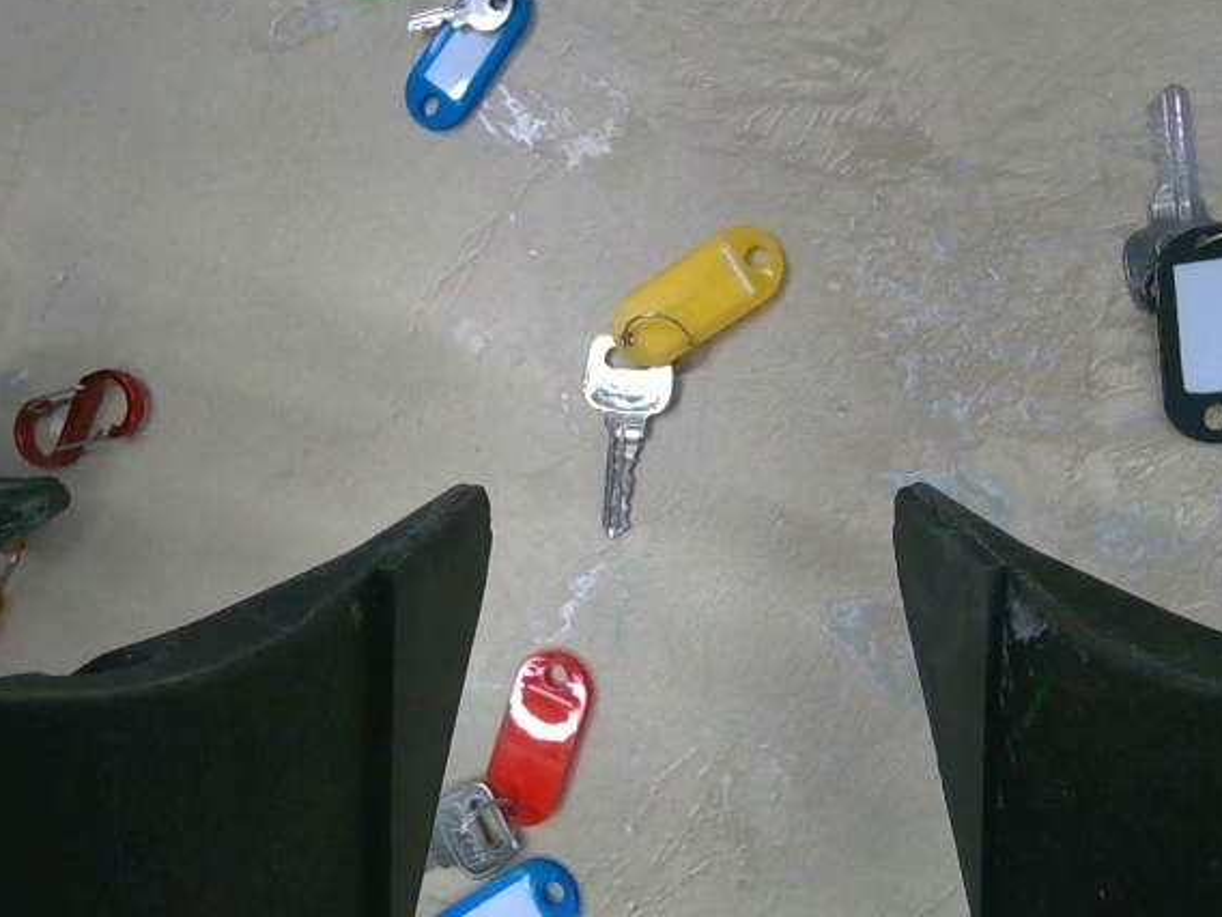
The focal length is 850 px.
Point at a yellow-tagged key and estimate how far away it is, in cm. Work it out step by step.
Pixel: (728, 276)
Endpoints: (620, 347), (777, 245)
Size in pixels = √((777 - 620)² + (347 - 245)²) = 187 px
Physical size ≈ 4.9 cm
Distance from the camera = focal length × physical size / size in pixels = 850 × 4.9 / 187 = 22.3 cm
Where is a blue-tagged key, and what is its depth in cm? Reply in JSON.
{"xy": [482, 24], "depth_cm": 23.7}
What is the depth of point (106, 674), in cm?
6.8
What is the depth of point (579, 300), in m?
0.23
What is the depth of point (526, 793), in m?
0.23
